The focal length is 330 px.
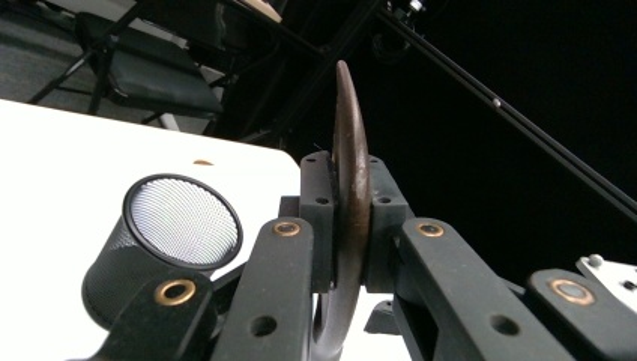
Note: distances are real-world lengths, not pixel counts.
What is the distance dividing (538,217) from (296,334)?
116.3 cm

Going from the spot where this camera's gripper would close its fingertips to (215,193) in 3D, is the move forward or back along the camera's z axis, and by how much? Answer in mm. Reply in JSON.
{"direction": "forward", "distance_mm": 167}

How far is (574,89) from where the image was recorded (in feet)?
3.103

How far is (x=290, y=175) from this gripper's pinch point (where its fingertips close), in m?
0.499

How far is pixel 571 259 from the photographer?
0.945 m

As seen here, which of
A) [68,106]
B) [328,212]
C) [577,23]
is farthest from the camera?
[68,106]

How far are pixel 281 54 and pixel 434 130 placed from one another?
0.680m

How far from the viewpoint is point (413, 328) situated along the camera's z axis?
0.236ft

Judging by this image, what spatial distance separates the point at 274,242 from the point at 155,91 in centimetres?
102.1

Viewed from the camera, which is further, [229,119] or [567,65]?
[229,119]

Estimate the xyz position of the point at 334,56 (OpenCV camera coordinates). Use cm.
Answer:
(6.5, -50.2, 132.0)

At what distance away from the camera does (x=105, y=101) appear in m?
1.388

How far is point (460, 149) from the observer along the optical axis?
3.707 feet

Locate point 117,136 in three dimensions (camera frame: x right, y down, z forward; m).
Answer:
(-0.263, -0.058, 0.425)

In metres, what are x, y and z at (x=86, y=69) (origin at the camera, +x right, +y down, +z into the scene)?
(-0.989, -0.471, 1.378)

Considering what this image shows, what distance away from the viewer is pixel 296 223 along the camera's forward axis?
0.261 ft

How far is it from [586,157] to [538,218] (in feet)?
0.710

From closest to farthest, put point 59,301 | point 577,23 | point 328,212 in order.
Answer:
1. point 328,212
2. point 59,301
3. point 577,23

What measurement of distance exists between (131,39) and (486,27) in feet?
3.849

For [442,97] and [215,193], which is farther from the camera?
[442,97]

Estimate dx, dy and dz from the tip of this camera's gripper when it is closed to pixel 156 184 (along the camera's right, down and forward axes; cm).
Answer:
(-13.4, 0.1, 13.8)

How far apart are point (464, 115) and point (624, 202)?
0.495m

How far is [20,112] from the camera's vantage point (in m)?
0.356

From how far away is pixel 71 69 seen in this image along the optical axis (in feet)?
3.083

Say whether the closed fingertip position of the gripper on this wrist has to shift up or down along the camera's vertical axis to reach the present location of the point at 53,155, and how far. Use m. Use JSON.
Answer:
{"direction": "up", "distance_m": 0.026}

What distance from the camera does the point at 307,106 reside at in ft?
4.733

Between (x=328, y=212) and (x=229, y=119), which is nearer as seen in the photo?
(x=328, y=212)
